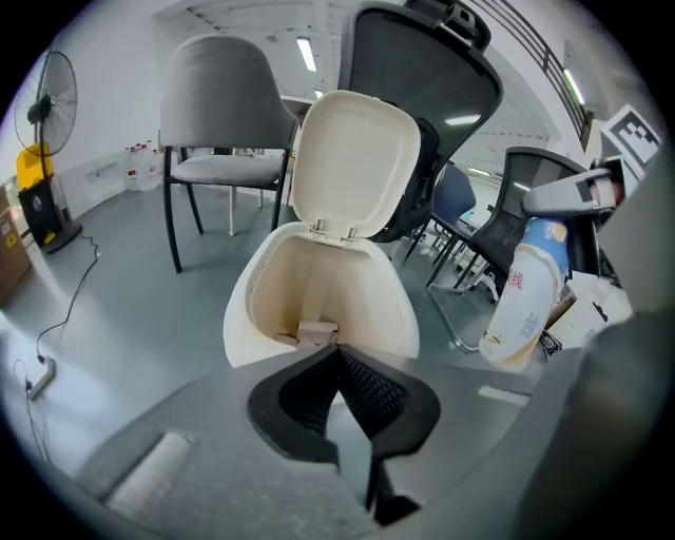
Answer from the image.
distance camera to the open bin at (315,300) = 0.422m.
range delta the spot at (240,267) minus the spot at (322,190) = 0.436m.
Euclidean distance the spot at (374,199) to the open bin at (315,300) = 0.286m.
the spot at (235,170) z distance from camera = 0.434m.
the spot at (212,247) depth = 0.739m.
farther one between the spot at (417,196) and the spot at (324,199) = The spot at (417,196).
